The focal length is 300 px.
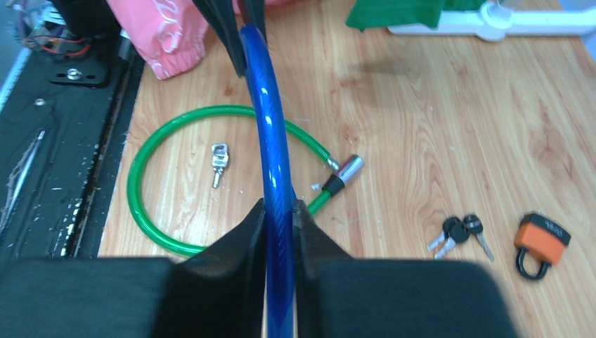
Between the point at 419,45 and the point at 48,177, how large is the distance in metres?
0.533

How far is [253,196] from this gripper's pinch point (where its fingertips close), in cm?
19.7

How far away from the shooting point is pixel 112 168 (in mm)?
344

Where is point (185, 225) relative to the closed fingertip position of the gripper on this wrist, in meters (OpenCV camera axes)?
(-0.111, 0.042, 0.171)

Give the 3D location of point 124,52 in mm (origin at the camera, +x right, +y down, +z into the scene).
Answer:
(-235, -158, 414)

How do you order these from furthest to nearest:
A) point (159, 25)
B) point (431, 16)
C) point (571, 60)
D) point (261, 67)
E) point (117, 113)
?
point (571, 60) > point (117, 113) > point (159, 25) > point (431, 16) > point (261, 67)

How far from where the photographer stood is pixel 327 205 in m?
0.346

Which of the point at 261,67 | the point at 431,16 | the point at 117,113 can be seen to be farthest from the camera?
the point at 117,113

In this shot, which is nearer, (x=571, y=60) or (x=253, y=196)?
(x=253, y=196)

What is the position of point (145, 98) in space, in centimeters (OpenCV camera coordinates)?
(-19.1, -8.7, 38.5)

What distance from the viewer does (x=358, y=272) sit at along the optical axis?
1.29 inches

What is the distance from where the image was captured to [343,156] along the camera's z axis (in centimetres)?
37.5

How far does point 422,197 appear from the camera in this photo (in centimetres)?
36.1

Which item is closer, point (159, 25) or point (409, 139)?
point (159, 25)

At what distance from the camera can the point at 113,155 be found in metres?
0.351

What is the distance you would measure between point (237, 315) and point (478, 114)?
46.6cm

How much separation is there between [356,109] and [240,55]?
0.225m

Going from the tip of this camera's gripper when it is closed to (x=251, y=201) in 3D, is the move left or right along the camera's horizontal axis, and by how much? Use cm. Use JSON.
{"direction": "left", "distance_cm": 4.2}

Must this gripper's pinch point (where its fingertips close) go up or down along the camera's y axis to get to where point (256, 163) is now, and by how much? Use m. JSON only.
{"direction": "up", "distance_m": 0.025}

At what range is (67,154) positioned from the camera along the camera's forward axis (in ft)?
1.119

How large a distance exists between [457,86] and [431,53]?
2.77 inches

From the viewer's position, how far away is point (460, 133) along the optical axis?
40.8 cm

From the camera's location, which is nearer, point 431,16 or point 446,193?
point 431,16

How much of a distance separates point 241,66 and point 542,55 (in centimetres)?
53.2

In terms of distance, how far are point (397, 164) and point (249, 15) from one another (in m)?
0.256

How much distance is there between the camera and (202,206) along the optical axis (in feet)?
1.085

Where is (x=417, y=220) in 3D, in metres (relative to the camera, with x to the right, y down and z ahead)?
(0.142, 0.061, 0.348)
